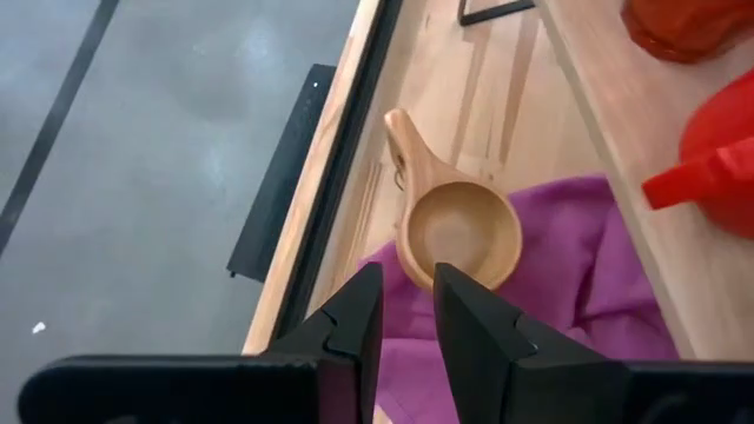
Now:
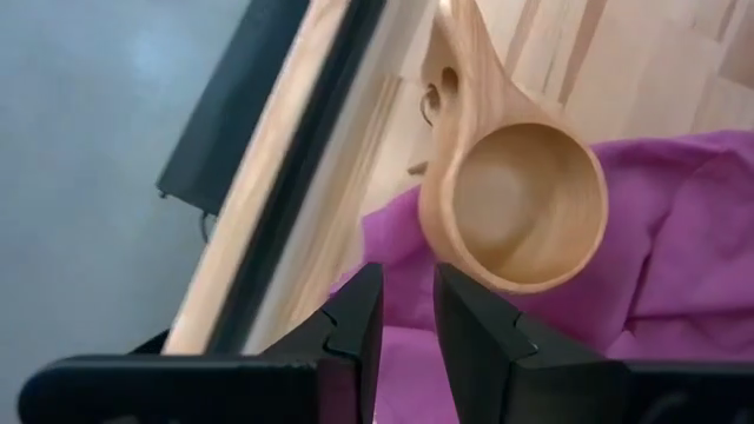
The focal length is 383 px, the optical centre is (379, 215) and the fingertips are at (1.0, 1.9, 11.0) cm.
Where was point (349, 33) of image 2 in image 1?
[340, 142]
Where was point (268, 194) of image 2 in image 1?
[298, 251]
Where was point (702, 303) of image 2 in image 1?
[638, 299]
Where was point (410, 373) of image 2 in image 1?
[412, 380]
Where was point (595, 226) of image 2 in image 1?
[514, 248]
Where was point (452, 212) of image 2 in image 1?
[409, 247]
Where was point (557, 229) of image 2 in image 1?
[501, 252]
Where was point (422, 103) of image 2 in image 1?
[395, 177]
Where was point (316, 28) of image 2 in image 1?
[322, 141]
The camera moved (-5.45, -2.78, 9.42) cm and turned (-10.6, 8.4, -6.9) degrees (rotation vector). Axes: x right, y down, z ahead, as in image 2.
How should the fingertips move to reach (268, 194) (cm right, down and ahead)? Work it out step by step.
Same point in image 1: (298, 251)
Lens distortion: small
Corrected for the turn = (298, 251) rotated by (10.6, -8.4, 6.9) degrees = (237, 166)
Shift in x = 237 - 268 = -31 px
Pixels from centre = 237 - 379 = -142 px
Depth = (focal length * move right - pixels from centre * move ahead) / shift = (383 * (-5.45) - (-142) * 9.42) / (-31) = (-2087.35 - (-1337.64)) / (-31) = -749.71 / (-31) = 24.2 cm
Right of the camera = (x - centre x) * depth / focal length = (268 - 379) * 24.2 / 383 = -7.0 cm
Down from the camera = (y - centre y) * depth / focal length = (194 - 215) * 24.2 / 383 = -1.3 cm
From the fingertips = (right, down, depth) - fingertips = (-7.0, -1.3, 24.2) - (1.0, 1.9, 11.0) = (-8.0, -3.2, 13.2) cm
If I closed now, would that point be between the fingertips? no
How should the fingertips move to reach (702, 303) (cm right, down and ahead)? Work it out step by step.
Same point in image 1: (638, 299)
Lens distortion: small
Corrected for the turn = (638, 299) rotated by (10.6, -8.4, 6.9) degrees = (551, 247)
Shift in x = 551 - 702 = -151 px
Pixels from centre = 551 - 379 = 172 px
Depth = (focal length * move right - pixels from centre * move ahead) / shift = (383 * (-5.45) - 172 * 9.42) / (-151) = (-2087.35 - 1620.24) / (-151) = -3707.59 / (-151) = 24.6 cm
Right of the camera ≈ 21.1 cm
Down from the camera ≈ 5.7 cm
From the fingertips = (right, down, depth) - fingertips = (21.1, 5.7, 24.6) - (1.0, 1.9, 11.0) = (20.1, 3.8, 13.6) cm
If I closed now, would that point be between the fingertips? no
